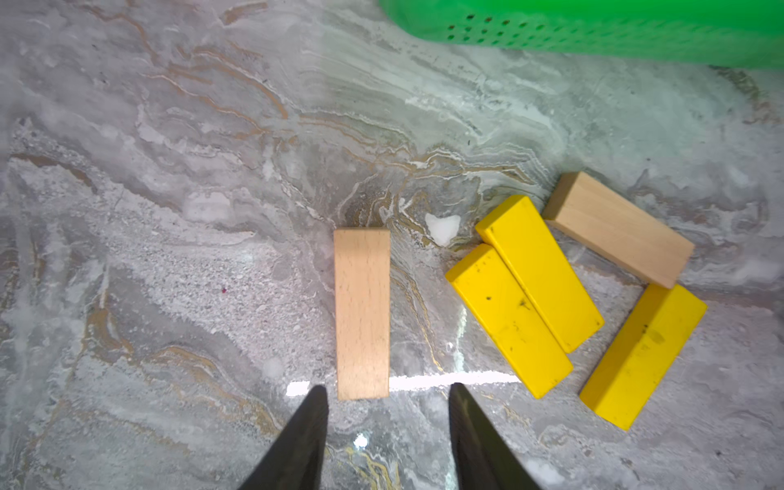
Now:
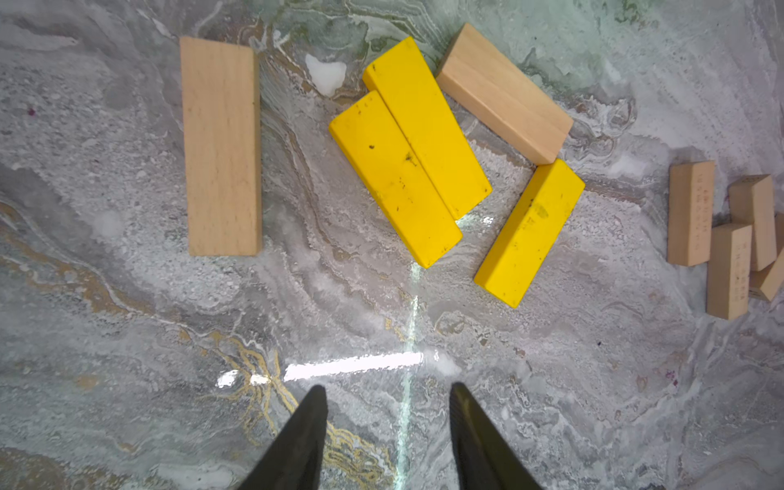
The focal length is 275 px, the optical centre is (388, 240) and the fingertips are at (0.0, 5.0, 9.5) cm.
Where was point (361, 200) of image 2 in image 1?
[471, 331]
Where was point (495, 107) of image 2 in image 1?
[609, 245]
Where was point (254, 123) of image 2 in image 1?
[389, 291]
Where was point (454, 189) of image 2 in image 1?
[566, 326]
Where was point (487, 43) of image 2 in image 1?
[602, 187]
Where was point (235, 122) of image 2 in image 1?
[375, 292]
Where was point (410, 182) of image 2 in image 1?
[523, 324]
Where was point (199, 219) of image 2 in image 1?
[345, 371]
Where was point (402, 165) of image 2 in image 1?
[516, 310]
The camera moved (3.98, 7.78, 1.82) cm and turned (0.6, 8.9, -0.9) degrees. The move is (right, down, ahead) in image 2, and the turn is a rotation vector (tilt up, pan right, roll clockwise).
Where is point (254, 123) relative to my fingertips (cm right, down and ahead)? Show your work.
Same point in image 1: (389, 291)
Lens distortion: small
With the camera's turn undone = (389, 291) rotated by (-0.6, -8.9, 0.9) degrees = (345, 294)
Shift in y = 294 - 123 = 171 px
Pixels from centre = 294 - 240 = 54 px
Depth = (focal length * move down - pixels from centre * move ahead) / shift = (275 * 7.78 - 54 * 1.82) / 171 = (2139.5 - 98.28) / 171 = 2041.22 / 171 = 11.9 cm
Right of the camera ~ -5.8 cm
Down from the camera ~ -4.7 cm
From the fingertips = (right, down, depth) - fingertips = (-5.8, -4.7, 11.9) - (0.0, 5.0, 9.5) = (-5.8, -9.7, 2.4) cm
Between the fingers? no
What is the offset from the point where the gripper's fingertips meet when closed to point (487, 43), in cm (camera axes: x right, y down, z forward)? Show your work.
Same point in image 1: (602, 187)
Lens distortion: small
With the camera's turn undone = (602, 187) rotated by (-0.6, -8.9, 0.9) degrees = (541, 198)
Shift in y = 198 - 43 = 155 px
Pixels from centre = 198 - 240 = -42 px
Depth = (focal length * move down - pixels from centre * move ahead) / shift = (275 * 7.78 - (-42) * 1.82) / 155 = (2139.5 - (-76.44)) / 155 = 2215.94 / 155 = 14.3 cm
Right of the camera ~ 5.1 cm
Down from the camera ~ -9.6 cm
From the fingertips = (right, down, depth) - fingertips = (5.1, -9.6, 14.3) - (0.0, 5.0, 9.5) = (5.1, -14.6, 4.8) cm
Between the fingers? no
